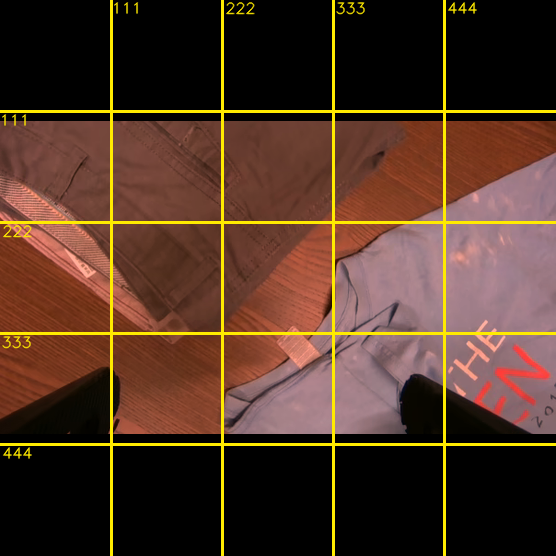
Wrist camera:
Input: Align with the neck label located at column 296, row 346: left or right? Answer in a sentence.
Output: To grasp the neck label located at column 296, row 346, the jaws have to slide right.
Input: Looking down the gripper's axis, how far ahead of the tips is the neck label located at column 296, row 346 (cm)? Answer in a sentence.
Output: Depth-wise, along the approach, the neck label located at column 296, row 346 lies in front of the fingers by 18.5 cm.
